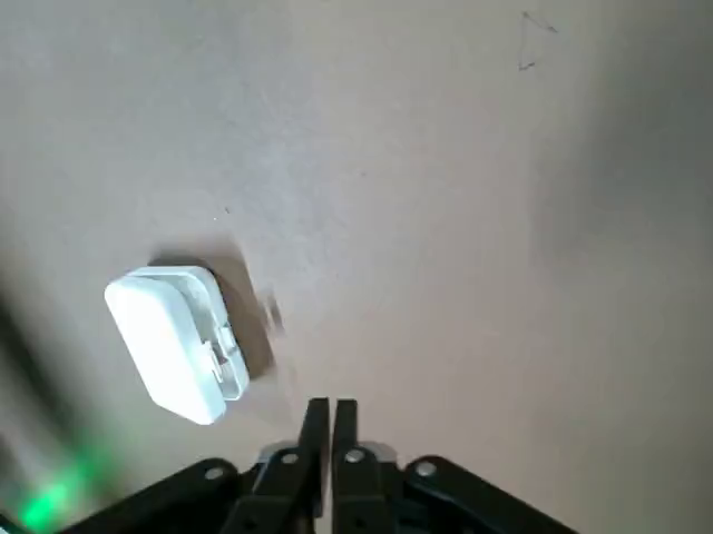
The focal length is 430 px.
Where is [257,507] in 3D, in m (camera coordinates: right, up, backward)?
(-0.019, -0.046, -0.083)

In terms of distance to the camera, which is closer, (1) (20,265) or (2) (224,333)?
(2) (224,333)

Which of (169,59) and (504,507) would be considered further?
(169,59)

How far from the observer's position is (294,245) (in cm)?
27.0

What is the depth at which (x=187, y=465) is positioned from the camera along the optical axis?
0.434m

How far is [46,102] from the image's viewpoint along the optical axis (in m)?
0.283

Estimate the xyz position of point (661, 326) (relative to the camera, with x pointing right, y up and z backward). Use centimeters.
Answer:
(15.5, -3.0, -21.8)

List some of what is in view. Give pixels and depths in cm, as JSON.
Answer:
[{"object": "box", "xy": [179, 339], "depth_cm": 27.9}]

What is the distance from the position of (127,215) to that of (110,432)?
27.7 centimetres

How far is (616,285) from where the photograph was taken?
8.51 inches

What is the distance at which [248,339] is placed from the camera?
0.322 m

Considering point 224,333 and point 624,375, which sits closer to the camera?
point 624,375

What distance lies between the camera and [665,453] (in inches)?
9.85

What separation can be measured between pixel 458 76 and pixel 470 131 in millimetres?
26

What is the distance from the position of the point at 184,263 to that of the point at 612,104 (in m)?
0.273

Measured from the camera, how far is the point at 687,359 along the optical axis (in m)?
0.222

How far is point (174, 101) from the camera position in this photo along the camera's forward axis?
25.1 cm

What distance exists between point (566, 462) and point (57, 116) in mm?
405
